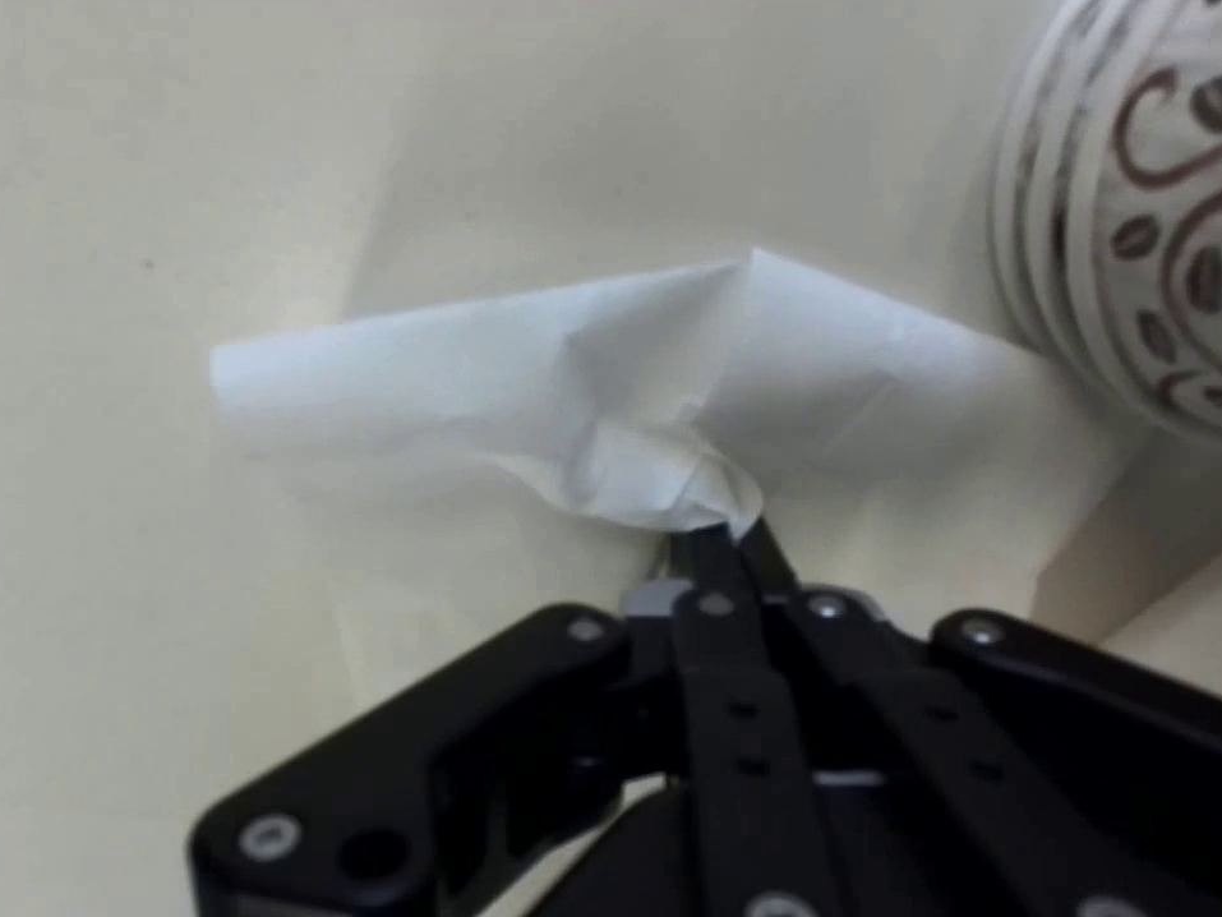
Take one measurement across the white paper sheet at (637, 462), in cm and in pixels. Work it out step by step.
Actual span: about 13.0 cm
Opposite edges: (332, 497), (1097, 410)
Apparent span = sqrt((1097 - 332)^2 + (497 - 410)^2) = 770 px
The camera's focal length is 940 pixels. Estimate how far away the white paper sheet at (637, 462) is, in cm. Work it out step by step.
Distance = focal length * actual span / apparent span = 940 * 13.0 / 770 = 15.9 cm
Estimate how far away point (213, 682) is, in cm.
17.1
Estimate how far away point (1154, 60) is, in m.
0.120
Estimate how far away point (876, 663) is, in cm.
11.1
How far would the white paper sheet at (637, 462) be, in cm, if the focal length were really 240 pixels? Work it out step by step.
Distance = focal length * actual span / apparent span = 240 * 13.0 / 770 = 4.1 cm
